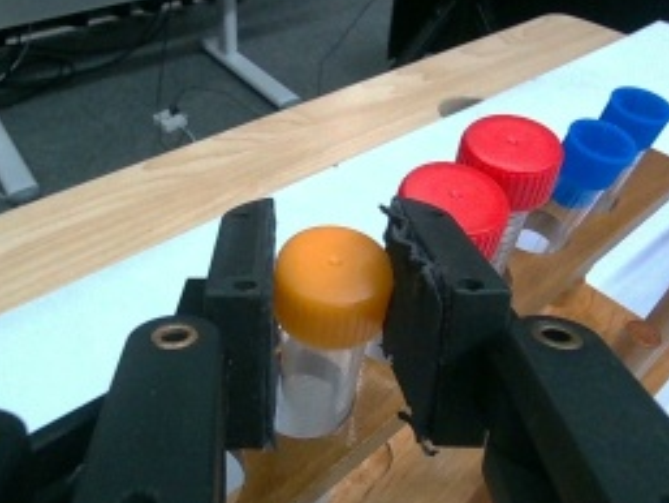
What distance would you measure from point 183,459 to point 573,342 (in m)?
0.048

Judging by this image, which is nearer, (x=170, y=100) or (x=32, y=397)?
(x=32, y=397)

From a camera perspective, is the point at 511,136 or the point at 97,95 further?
the point at 97,95

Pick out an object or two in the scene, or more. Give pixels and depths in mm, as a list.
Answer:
- orange-capped tube [331, 290]: 85 mm

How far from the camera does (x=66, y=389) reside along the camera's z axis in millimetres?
213

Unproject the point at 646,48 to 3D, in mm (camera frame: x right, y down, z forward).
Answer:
(262, -172, 497)

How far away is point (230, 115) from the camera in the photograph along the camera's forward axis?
1512mm

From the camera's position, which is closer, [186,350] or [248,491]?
[186,350]

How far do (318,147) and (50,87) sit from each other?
149.4 cm

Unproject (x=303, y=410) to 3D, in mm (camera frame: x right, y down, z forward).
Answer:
(-6, 28, 100)

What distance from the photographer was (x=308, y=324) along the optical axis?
8.5cm

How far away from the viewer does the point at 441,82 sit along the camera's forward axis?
1.534 ft

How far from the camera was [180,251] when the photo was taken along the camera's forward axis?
0.903 ft

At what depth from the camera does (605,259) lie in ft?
0.981

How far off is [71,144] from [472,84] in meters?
1.199

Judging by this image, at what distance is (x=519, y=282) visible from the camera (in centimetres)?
15.9

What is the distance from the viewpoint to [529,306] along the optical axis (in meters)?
0.153

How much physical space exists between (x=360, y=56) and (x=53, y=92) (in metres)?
0.961
